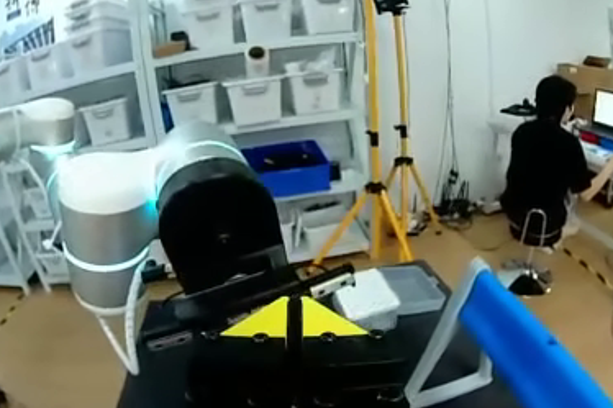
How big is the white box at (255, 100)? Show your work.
Actual span ≈ 24.5 cm
Opposite edges: (232, 103), (281, 98)
Apparent span = √((281 - 232)² + (103 - 98)²) = 49 px
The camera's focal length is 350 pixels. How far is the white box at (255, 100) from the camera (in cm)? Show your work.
Distance from the camera = focal length · actual span / apparent span = 350 · 24.5 / 49 = 175.0 cm
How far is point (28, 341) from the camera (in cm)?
146.5
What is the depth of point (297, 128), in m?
2.37
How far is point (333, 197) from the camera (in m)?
2.40
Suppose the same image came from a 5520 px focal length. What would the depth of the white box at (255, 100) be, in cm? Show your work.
Distance from the camera = focal length · actual span / apparent span = 5520 · 24.5 / 49 = 2760.0 cm
